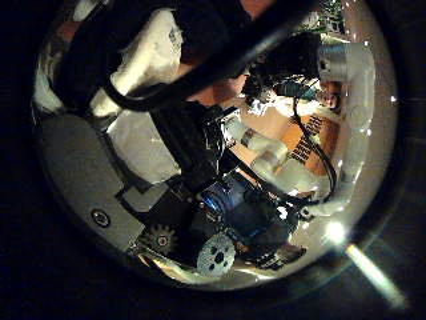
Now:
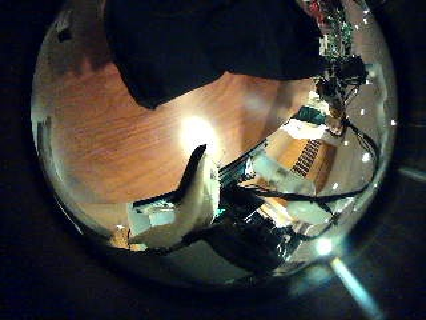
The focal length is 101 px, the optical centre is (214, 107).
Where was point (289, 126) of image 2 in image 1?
[276, 102]
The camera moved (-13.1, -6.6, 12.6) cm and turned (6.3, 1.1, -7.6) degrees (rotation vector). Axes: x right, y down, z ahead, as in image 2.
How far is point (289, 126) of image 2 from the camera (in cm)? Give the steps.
Match in image 1: (276, 102)
Lens distortion: too large to triangulate
Depth ~ 83.8 cm
